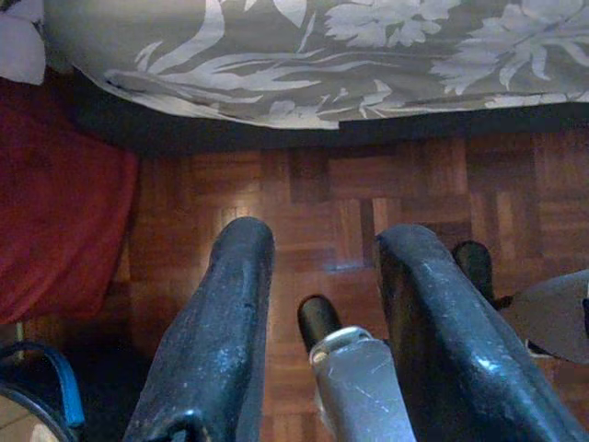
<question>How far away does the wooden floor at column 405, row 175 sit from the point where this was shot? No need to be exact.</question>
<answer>Roughly 68 cm.</answer>
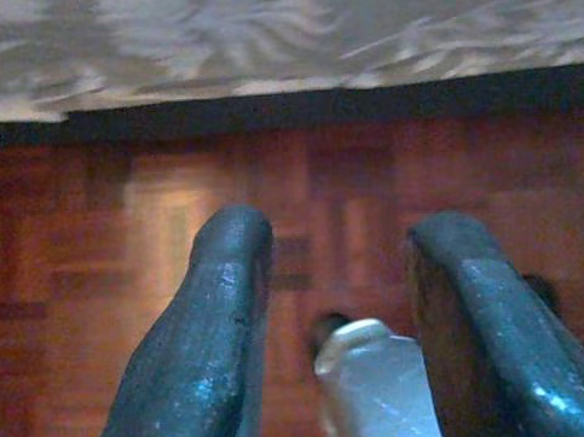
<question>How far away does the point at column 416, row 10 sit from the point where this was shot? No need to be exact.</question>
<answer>Roughly 36 cm.</answer>
